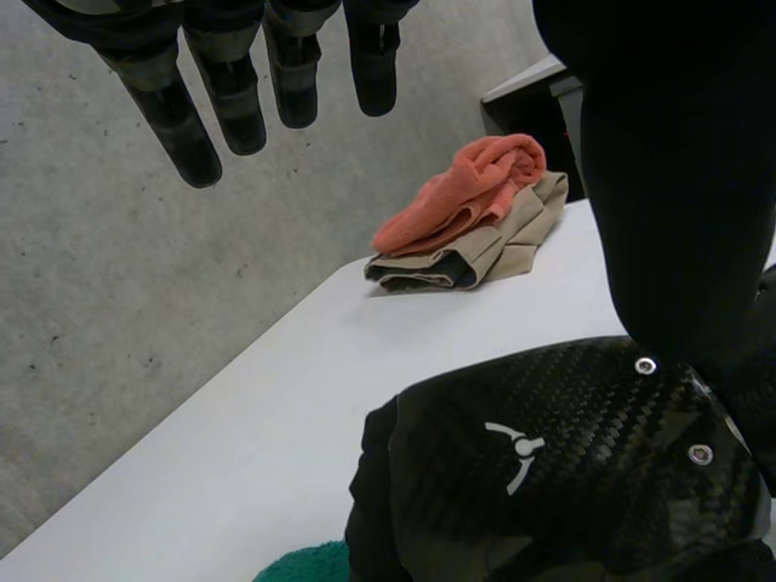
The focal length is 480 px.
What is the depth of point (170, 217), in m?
0.70
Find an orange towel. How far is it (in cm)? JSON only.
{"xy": [473, 194], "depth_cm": 54.5}
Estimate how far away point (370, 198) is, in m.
1.09
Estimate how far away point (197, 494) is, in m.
0.44
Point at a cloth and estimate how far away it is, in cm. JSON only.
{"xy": [489, 254], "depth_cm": 55.7}
